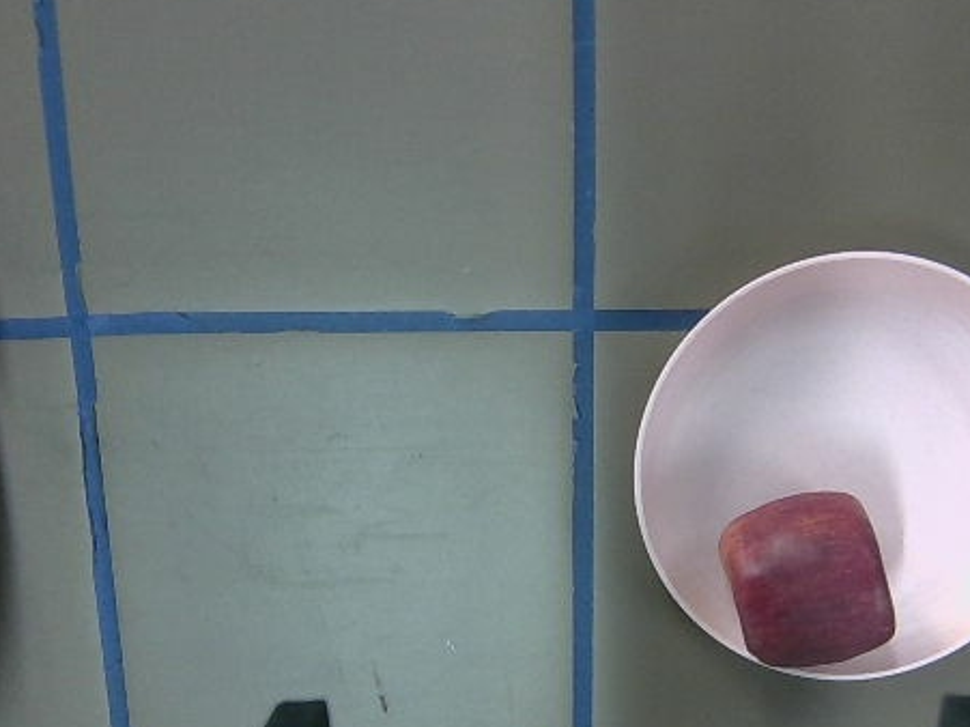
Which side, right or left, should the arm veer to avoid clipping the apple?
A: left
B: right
A
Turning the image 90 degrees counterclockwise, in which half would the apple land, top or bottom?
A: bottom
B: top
B
